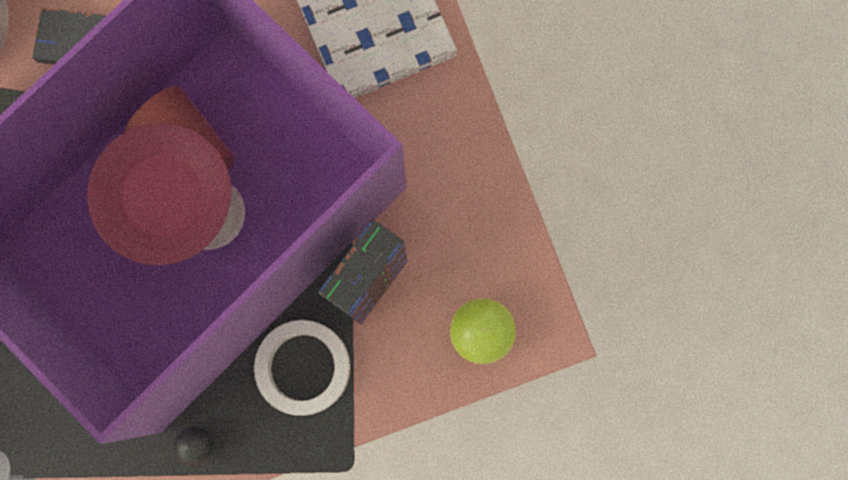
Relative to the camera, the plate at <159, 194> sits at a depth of 1.104 meters.
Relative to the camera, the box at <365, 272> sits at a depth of 1.009 meters.
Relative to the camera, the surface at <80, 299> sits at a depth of 1.183 meters.
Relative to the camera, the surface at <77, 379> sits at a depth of 1.034 meters.
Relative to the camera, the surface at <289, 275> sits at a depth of 1.044 meters.
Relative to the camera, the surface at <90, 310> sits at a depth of 1.181 meters.
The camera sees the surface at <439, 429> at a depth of 1.889 meters.
